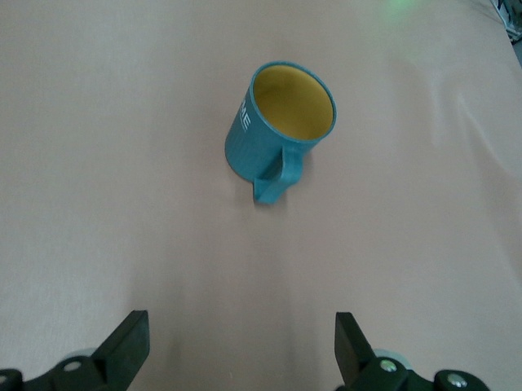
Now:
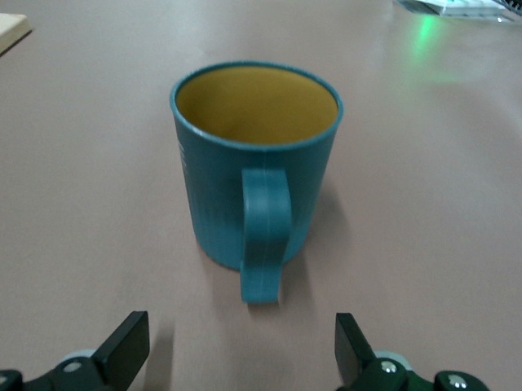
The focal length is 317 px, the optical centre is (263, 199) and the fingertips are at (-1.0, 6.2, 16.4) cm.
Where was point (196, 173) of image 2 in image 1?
[253, 135]
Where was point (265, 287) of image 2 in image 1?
[273, 197]
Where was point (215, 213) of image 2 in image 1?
[252, 153]
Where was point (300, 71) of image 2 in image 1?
[317, 79]
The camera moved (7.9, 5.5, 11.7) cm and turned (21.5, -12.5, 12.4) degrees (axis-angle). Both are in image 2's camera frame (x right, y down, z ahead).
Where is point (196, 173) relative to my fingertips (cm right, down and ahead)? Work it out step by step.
Match in image 1: (253, 135)
Lens distortion: small
With the camera's turn undone = (253, 135) rotated by (-21.5, 12.5, -12.4) degrees = (322, 251)
Parallax in x = 322 - 196 = 126 px
Pixels from centre = 322 - 263 = 59 px
Depth = (focal length * move right - pixels from centre * move ahead) / parallax = (317 * 7.9 - 59 * 11.7) / 126 = (2504.3 - 690.3) / 126 = 1814 / 126 = 14.4 cm
Right of the camera = (x - centre x) * depth / focal length = (196 - 263) * 14.4 / 317 = -3.0 cm
Down from the camera = (y - centre y) * depth / focal length = (173 - 199) * 14.4 / 317 = -1.2 cm
Offset = (right, down, depth) - fingertips = (-3.0, -1.2, 14.4) - (-1.0, 6.2, 16.4) = (-2.0, -7.4, -2.0) cm
Between the fingers? no
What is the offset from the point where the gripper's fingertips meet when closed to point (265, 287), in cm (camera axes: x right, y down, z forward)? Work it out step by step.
Match in image 1: (273, 197)
Lens distortion: small
With the camera's turn undone = (273, 197) rotated by (-21.5, 12.5, -12.4) degrees = (361, 313)
Parallax in x = 361 - 265 = 96 px
Pixels from centre = 361 - 263 = 98 px
Depth = (focal length * move right - pixels from centre * move ahead) / parallax = (317 * 7.9 - 98 * 11.7) / 96 = (2504.3 - 1146.6) / 96 = 1357.7 / 96 = 14.1 cm
Right of the camera = (x - centre x) * depth / focal length = (265 - 263) * 14.1 / 317 = 0.1 cm
Down from the camera = (y - centre y) * depth / focal length = (287 - 199) * 14.1 / 317 = 3.9 cm
Offset = (right, down, depth) - fingertips = (0.1, 3.9, 14.1) - (-1.0, 6.2, 16.4) = (1.1, -2.3, -2.3) cm
Between the fingers? no
